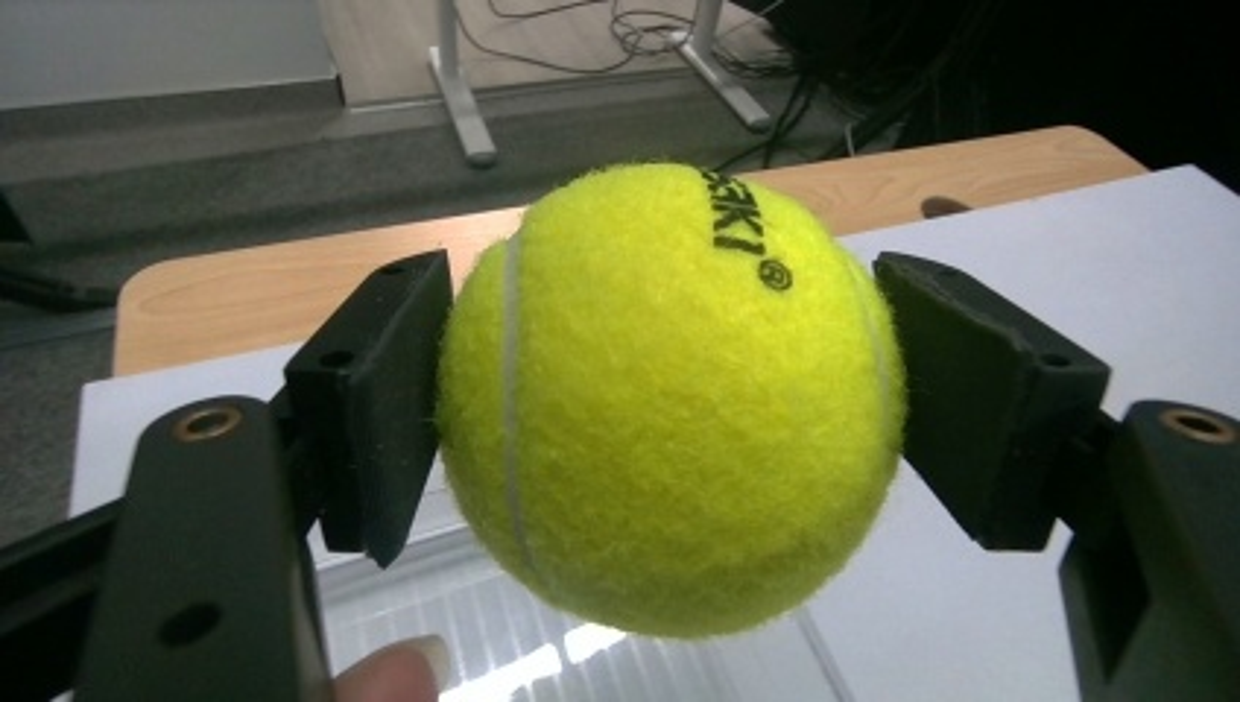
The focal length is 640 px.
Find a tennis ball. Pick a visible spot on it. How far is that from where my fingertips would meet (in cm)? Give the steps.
Where the fingertips would meet: pixel (648, 323), depth: about 10.8 cm
Tennis ball: pixel (668, 410), depth: about 7.5 cm
Forward = object depth - fingertip depth = 7.5 - 10.8 = -3.3 cm
Right of the fingertips: about 0.1 cm
Down from the fingertips: about 1.2 cm
Total distance = sqrt(forward^2 + right^2 + down^2) = sqrt((-3.3)^2 + 0.1^2 + 1.2^2) = 3.5 cm
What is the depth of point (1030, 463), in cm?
8.0
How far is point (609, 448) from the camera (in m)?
0.08
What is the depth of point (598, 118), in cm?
172.7
